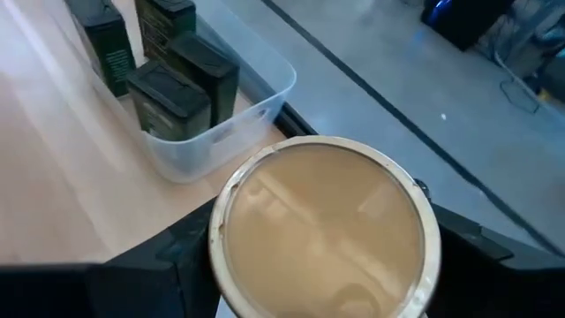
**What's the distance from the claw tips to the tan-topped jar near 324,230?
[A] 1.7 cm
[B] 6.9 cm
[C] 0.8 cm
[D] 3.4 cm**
[D]

